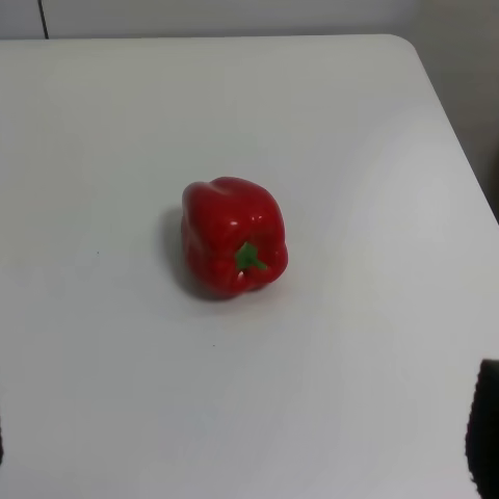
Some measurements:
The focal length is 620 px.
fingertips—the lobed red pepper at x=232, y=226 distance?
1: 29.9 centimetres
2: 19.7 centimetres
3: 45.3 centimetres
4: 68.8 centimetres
1
